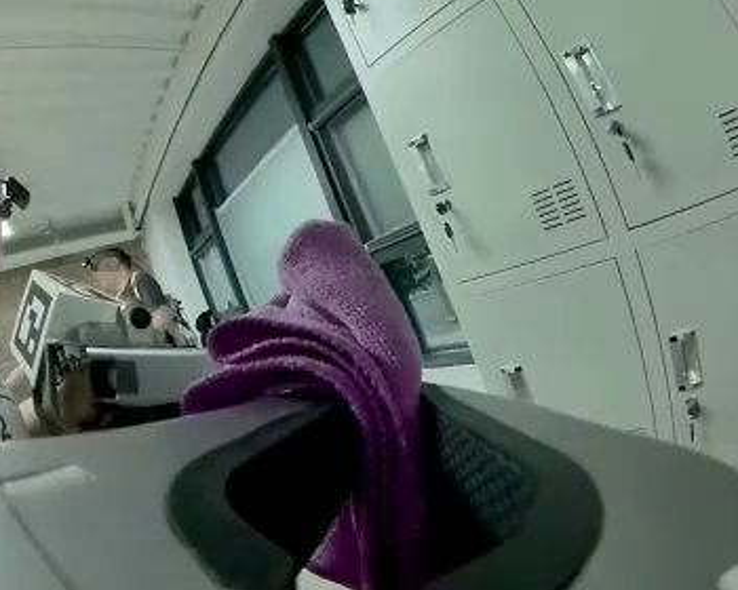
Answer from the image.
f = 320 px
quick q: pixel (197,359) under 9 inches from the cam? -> Yep.
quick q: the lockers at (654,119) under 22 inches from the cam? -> Yep.
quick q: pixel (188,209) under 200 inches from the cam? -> Yep.
